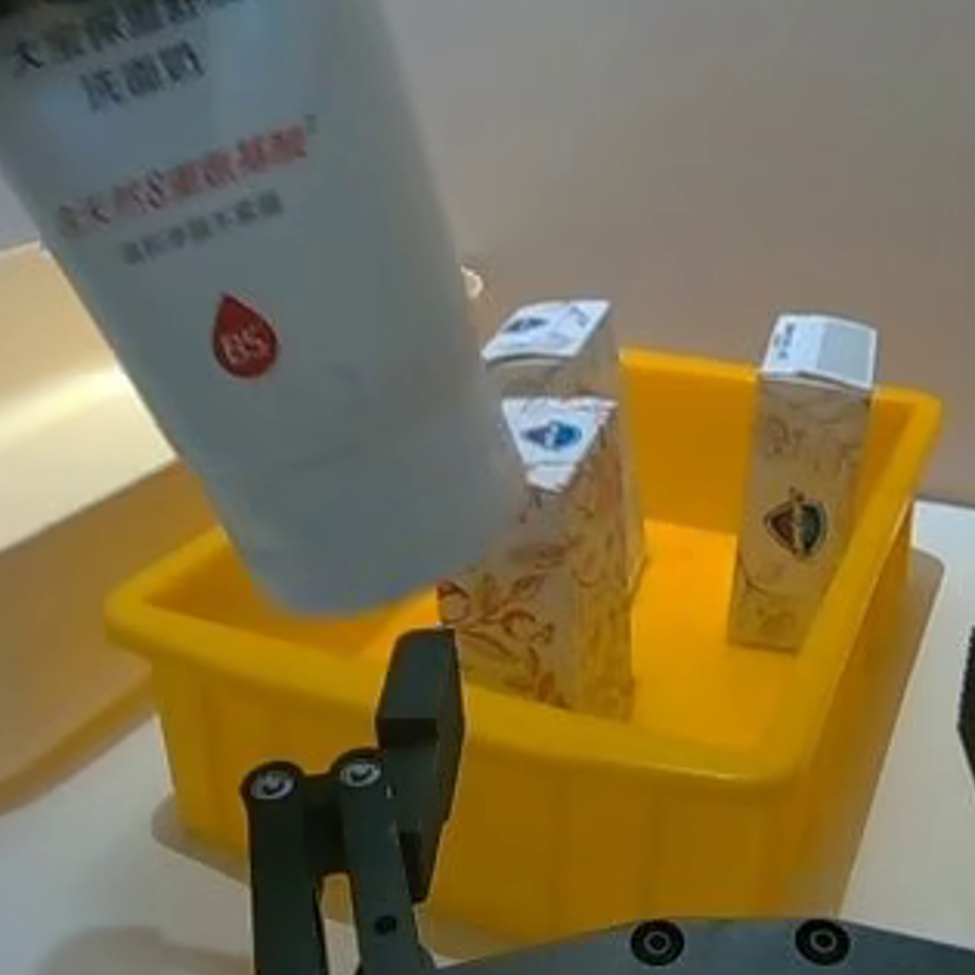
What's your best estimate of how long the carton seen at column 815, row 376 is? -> At full length, the carton seen at column 815, row 376 measures close to 11.2 cm.
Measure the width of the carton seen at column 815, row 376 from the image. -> In reality, the carton seen at column 815, row 376 is 3.4 cm wide.
